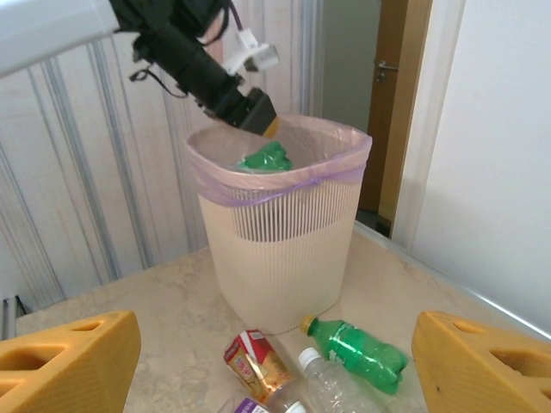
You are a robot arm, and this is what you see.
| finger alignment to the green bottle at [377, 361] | Right: 140 millimeters, down: 331 millimeters |
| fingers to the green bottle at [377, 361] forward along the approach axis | 251 millimeters |
